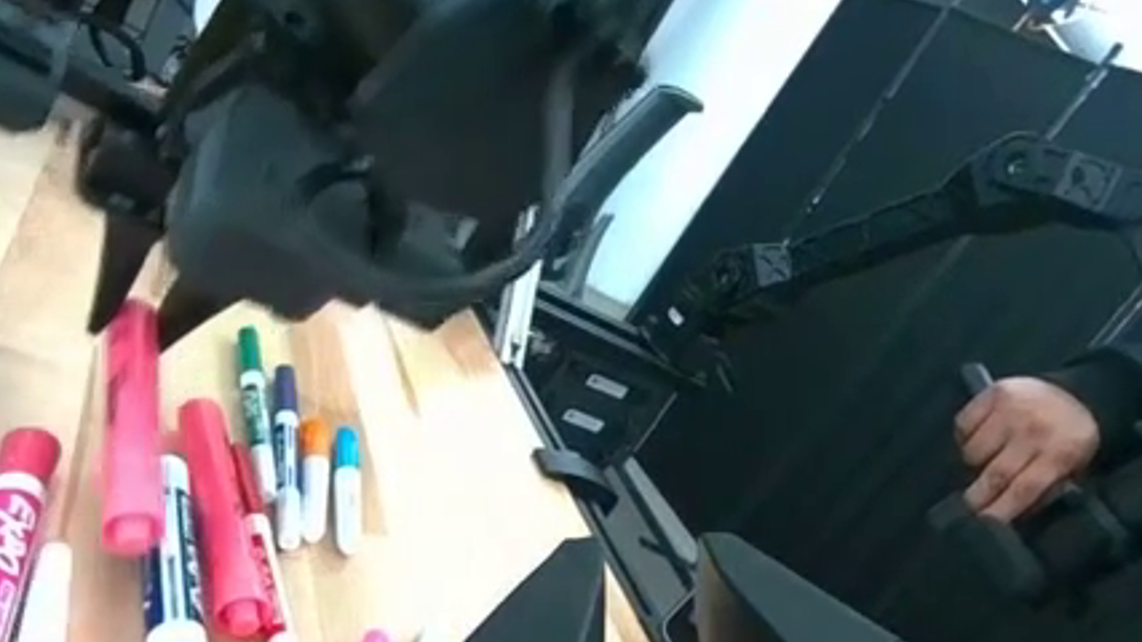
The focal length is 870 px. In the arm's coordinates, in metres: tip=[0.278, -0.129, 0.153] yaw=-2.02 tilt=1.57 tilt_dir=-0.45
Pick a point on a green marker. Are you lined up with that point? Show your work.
Green marker: pixel (255, 389)
Spot straight below the gripper: below the image
Offset right in the image ≈ -0.108 m
Offset up in the image ≈ 0.295 m
Image right, in the arm's axes = (cos(yaw), sin(yaw)) = (cos(-2.02), sin(-2.02)) = (-0.434, -0.901)
Image up, in the arm's axes = (-sin(yaw), cos(yaw)) = (0.901, -0.434)
Move = offset right × image right + offset up × image up = -0.108 × (-0.434, -0.901) + 0.295 × (0.901, -0.434) = (0.313, -0.031) m
New position = tip + move = (0.278, -0.129) + (0.313, -0.031) = (0.591, -0.160) m
Distance to move = √(0.313² + (-0.031)²) = 0.315 m
Lined up (within 0.02 m)? 0.315 ≥ 0.02, so no
